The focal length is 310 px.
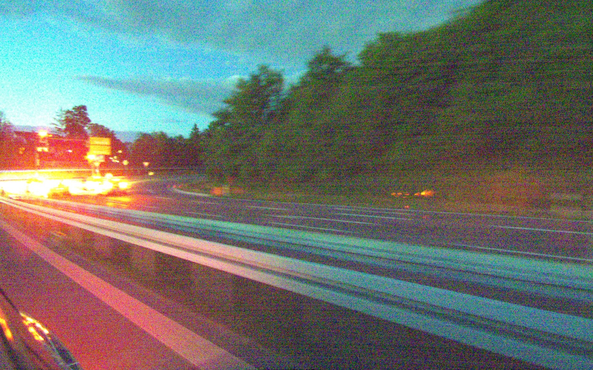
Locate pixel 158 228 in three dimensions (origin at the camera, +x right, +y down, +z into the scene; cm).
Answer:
(-423, 137, 977)

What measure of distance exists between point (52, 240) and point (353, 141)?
21454mm

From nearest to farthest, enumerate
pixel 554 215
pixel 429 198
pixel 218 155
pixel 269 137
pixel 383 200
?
pixel 554 215
pixel 429 198
pixel 383 200
pixel 269 137
pixel 218 155

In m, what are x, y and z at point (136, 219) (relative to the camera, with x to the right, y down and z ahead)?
(-4.10, 0.91, 8.12)

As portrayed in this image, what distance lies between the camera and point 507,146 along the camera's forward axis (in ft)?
58.6

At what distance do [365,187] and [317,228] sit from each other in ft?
43.4

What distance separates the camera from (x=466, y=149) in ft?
58.7

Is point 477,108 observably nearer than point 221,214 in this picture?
No

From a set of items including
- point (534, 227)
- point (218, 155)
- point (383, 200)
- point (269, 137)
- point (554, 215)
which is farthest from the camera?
point (218, 155)

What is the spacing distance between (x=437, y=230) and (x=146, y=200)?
787 inches

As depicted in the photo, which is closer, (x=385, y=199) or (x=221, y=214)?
(x=221, y=214)

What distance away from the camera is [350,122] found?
23.0 m

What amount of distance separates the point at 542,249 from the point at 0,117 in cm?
10161

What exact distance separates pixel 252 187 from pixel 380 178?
1397cm

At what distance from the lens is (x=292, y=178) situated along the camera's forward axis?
1051 inches

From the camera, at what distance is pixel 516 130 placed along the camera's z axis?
17.0 meters

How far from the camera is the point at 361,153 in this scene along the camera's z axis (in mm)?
22991

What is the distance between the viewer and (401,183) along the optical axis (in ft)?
66.4

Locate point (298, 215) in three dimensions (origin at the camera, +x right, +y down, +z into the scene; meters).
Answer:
(0.26, 1.27, 12.61)

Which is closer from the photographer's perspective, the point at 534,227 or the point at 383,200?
the point at 534,227

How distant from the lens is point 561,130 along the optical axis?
14.9 metres

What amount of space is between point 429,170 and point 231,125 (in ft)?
87.0

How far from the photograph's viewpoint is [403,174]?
21.0m
